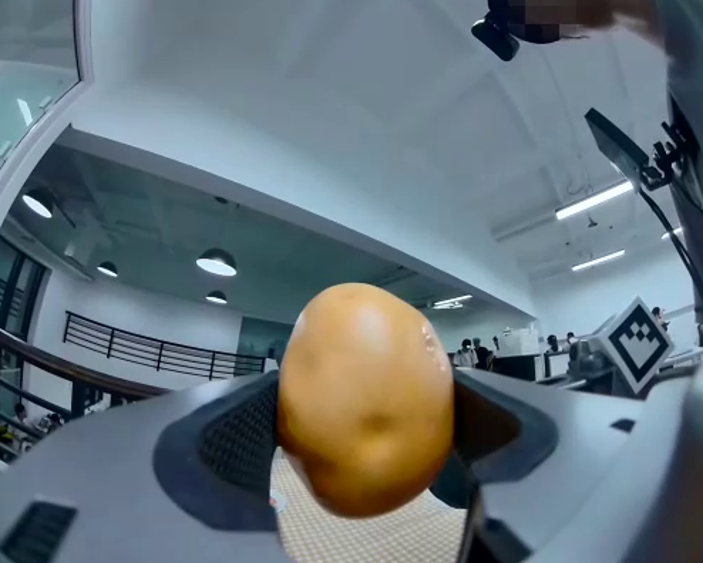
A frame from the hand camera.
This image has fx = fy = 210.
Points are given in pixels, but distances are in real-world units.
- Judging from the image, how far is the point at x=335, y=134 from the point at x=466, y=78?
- It's about 1.58 metres.
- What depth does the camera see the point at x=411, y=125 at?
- Roughly 2.19 metres from the viewpoint.
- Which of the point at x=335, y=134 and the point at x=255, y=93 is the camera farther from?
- The point at x=335, y=134 is farther.
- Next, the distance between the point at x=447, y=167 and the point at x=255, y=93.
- Best guess: 2.58 metres.
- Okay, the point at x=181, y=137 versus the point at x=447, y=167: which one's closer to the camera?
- Pretty sure it's the point at x=181, y=137.
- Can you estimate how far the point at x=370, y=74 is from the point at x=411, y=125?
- They're about 0.80 metres apart.
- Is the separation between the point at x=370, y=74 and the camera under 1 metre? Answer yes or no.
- no
